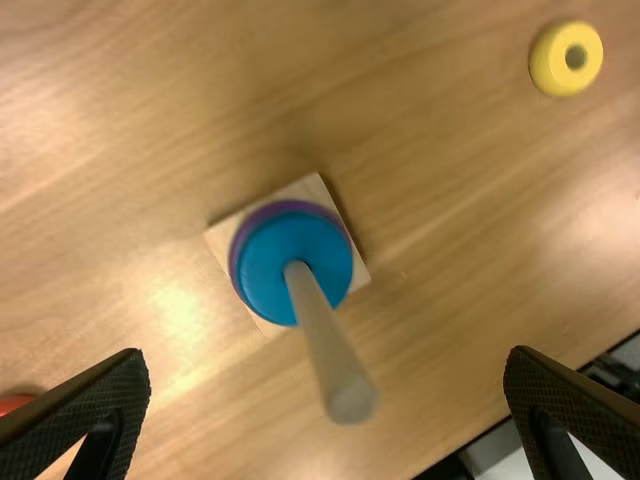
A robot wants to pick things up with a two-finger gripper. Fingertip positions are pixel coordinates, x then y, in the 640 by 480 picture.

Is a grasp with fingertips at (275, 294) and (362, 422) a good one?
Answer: Yes

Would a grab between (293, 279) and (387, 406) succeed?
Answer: Yes

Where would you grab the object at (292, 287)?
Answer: [[279, 383], [383, 334]]

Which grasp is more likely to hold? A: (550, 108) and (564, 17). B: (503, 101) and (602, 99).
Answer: A

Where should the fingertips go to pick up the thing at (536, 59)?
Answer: [[549, 13], [565, 110]]

